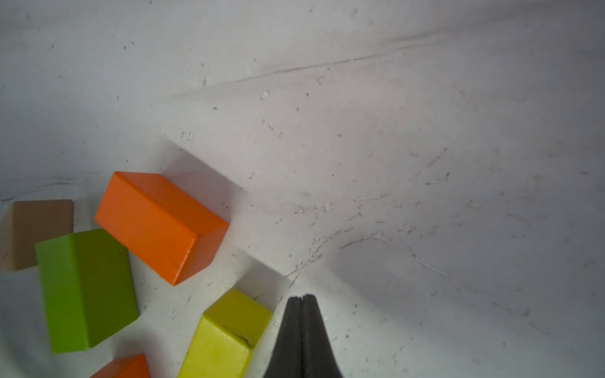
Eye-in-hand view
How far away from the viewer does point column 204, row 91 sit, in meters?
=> Estimated at 0.134 meters.
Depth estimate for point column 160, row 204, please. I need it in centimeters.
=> Roughly 11.2 centimeters from the viewpoint.
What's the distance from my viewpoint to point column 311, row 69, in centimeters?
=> Depth: 12.1 centimeters.
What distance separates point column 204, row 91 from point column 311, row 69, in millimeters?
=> Around 68 millimeters.
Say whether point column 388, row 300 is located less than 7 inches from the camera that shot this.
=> yes
